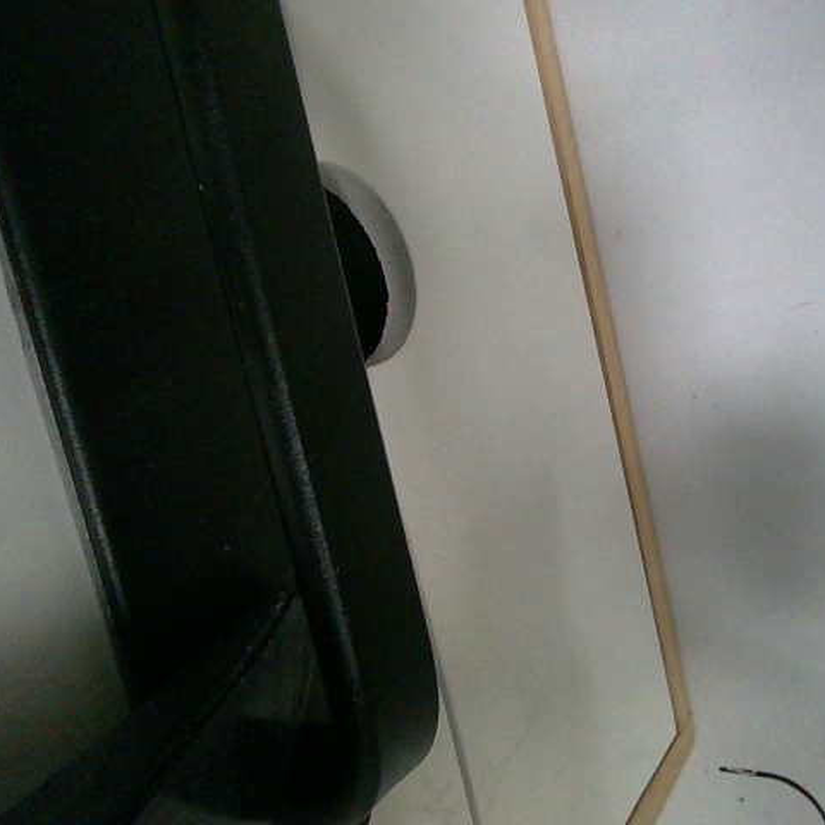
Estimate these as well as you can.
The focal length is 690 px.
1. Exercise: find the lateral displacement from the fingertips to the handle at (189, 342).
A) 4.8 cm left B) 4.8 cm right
A
